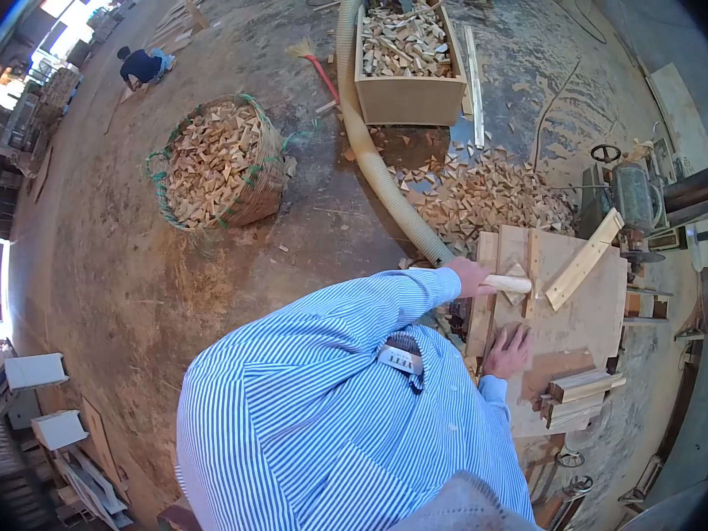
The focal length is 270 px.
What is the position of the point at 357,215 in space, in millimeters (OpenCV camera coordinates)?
(19, -292, 1572)

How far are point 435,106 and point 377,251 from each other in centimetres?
92.1

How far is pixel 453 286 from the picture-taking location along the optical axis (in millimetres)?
573

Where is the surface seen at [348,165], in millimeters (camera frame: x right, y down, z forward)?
(-33, -615, 1605)

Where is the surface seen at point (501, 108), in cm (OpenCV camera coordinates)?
(104.0, -111.2, 148.1)

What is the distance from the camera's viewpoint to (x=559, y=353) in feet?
1.95

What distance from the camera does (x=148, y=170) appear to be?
3.850ft

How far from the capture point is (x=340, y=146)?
64.41 inches

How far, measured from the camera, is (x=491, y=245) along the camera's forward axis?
0.67 meters

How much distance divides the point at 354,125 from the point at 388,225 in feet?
2.12

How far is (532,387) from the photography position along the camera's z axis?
602 mm

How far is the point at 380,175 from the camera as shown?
1.52m

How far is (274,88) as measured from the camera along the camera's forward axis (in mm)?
1731

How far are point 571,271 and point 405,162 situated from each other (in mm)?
1162

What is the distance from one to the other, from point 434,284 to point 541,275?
37.0cm

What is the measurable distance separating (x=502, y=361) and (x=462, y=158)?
1.30 m

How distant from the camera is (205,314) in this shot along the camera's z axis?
169.4cm

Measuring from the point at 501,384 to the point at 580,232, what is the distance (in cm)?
114.2
